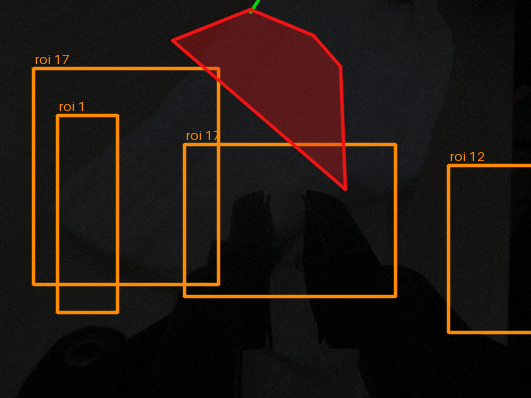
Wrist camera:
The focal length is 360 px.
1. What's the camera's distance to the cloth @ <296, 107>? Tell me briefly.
Approximately 20.6 centimetres.
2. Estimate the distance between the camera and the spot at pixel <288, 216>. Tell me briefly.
I'd say 16.1 centimetres.
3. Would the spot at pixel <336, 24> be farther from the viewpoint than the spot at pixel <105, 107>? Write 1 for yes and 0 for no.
1
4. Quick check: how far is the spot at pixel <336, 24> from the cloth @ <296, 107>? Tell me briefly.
The distance is about 9.3 centimetres.
